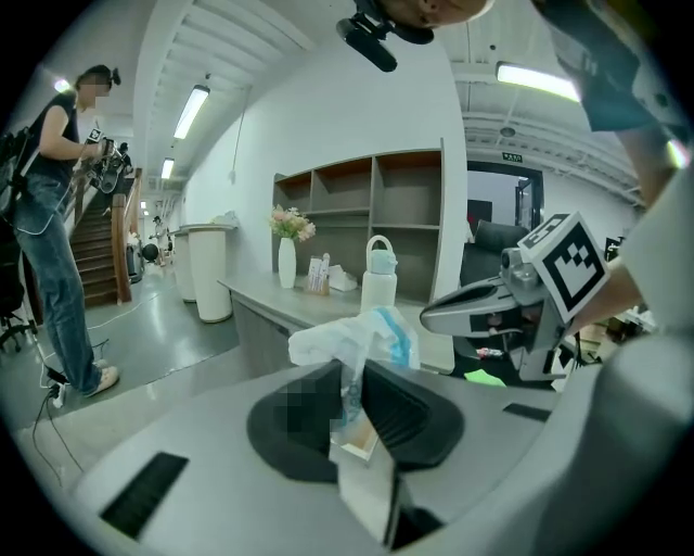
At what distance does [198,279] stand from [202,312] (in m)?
0.27

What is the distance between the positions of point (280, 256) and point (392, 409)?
2.181 feet

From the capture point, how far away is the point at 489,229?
0.70 meters

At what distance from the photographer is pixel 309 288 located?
648 mm

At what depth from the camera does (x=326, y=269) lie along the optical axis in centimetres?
62.1

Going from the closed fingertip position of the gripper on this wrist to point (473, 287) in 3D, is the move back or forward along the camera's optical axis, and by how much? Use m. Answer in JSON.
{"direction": "forward", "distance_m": 0.057}

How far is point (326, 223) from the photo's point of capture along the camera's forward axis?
0.84 metres

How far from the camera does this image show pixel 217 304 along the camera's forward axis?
3.521ft

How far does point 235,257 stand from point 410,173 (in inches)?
64.52

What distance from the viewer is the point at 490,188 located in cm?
241.3

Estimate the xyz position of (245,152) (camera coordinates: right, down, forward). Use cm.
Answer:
(-98.6, -120.1, 117.4)

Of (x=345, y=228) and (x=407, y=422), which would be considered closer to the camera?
(x=407, y=422)

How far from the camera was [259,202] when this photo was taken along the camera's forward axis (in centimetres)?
112.6

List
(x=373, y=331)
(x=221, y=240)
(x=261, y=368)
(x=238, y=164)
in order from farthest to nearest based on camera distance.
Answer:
(x=238, y=164)
(x=221, y=240)
(x=261, y=368)
(x=373, y=331)

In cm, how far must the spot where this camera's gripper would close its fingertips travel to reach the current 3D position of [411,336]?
4.5

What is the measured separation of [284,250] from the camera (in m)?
0.63

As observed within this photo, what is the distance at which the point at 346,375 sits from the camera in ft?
0.32

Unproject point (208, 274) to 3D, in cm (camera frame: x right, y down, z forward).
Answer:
(-104.9, -3.1, 100.3)

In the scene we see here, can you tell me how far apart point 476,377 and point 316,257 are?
2.688 feet

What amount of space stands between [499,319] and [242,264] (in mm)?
1716

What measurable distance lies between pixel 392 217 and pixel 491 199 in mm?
3483

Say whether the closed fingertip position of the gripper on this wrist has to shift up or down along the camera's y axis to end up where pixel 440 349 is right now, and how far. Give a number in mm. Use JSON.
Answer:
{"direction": "down", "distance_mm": 95}

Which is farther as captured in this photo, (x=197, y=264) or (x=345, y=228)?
(x=197, y=264)

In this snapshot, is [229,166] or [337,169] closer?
[337,169]

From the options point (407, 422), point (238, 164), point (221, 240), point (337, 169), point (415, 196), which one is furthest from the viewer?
point (238, 164)

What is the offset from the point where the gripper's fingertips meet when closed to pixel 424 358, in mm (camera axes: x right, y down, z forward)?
(134, 98, 163)

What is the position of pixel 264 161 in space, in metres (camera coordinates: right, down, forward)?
(-0.674, -0.930, 1.047)
